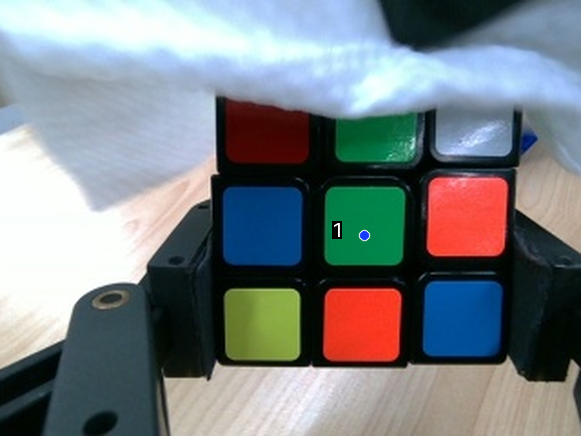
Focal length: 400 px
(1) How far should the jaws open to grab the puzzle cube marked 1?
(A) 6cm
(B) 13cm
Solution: (A)
